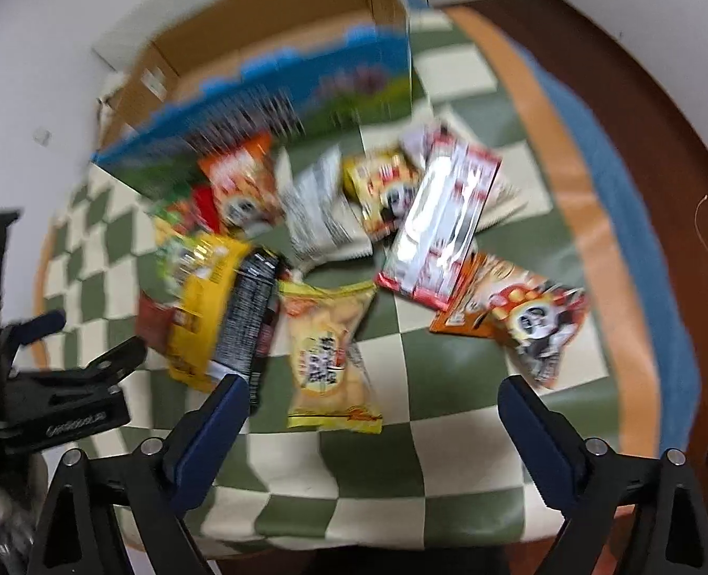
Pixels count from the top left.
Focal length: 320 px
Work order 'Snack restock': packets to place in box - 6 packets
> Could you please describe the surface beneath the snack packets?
They are on a surface with a green-and-white checked pattern.
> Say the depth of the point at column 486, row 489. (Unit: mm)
183 mm
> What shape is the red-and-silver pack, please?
It is a long, flat rectangle.
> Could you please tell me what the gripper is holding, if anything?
Nothing; it's empty.
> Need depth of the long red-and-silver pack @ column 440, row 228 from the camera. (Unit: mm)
228 mm
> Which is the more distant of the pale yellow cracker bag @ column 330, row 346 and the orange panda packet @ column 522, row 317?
the pale yellow cracker bag
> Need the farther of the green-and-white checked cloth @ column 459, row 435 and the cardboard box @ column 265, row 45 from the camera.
the cardboard box
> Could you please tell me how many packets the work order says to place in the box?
The work order says to place 6 packets in the box.
